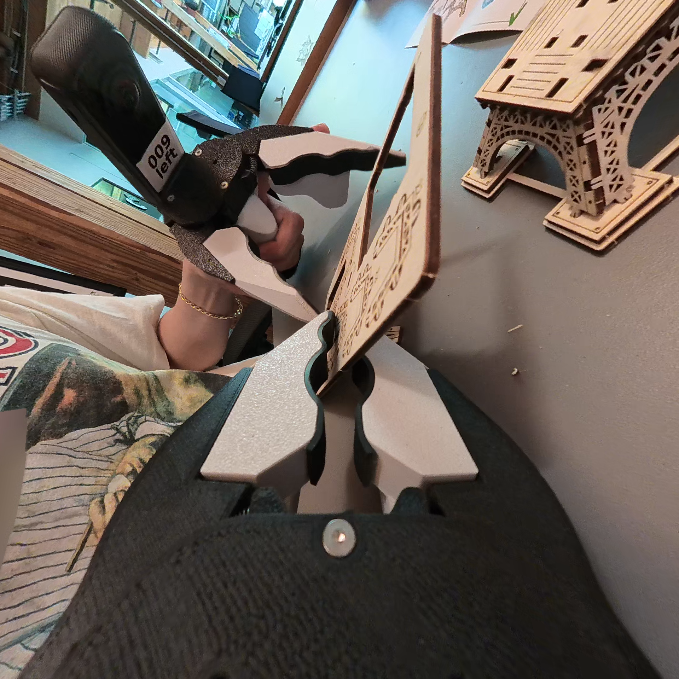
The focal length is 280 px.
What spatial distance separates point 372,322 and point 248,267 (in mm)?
131

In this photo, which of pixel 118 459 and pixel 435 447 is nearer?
pixel 435 447

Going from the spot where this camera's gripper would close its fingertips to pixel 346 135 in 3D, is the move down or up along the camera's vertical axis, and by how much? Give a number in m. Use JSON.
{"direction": "up", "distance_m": 0.222}

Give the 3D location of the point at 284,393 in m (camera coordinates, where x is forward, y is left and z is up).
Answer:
(0.084, 0.016, -0.016)

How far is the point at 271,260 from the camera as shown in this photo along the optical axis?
9.61 inches

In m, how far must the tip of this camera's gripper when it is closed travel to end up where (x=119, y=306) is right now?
0.29

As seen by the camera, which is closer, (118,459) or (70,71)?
(70,71)

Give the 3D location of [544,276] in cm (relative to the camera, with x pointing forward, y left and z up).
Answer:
(10.7, -7.7, 2.4)

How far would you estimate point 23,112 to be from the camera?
3668 mm

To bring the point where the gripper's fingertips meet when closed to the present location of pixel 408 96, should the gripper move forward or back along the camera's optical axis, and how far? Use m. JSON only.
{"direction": "back", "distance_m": 0.055}

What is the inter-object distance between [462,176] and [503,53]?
80 mm

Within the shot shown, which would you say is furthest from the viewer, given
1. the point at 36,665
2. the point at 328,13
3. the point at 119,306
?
the point at 328,13

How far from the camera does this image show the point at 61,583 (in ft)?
0.59

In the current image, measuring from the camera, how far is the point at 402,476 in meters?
0.07

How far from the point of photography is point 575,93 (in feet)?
0.27

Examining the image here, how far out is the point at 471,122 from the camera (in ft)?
0.55

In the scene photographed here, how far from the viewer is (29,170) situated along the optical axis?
667 millimetres

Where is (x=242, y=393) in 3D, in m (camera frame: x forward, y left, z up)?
(0.084, 0.029, -0.016)

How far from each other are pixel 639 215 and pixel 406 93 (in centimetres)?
8.3

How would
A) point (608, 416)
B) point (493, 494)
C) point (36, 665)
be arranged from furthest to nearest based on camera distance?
point (608, 416) > point (493, 494) > point (36, 665)

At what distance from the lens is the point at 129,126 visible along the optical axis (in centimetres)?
15.9

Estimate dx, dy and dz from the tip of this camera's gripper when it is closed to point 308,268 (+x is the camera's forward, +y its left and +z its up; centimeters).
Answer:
(13.4, 3.1, 5.7)

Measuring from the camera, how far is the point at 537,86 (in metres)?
0.09

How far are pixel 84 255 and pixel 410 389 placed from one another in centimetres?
94.2

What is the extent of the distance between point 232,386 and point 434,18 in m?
0.12

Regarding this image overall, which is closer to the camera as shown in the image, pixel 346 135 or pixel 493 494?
pixel 493 494

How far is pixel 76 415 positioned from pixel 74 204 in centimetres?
73.4
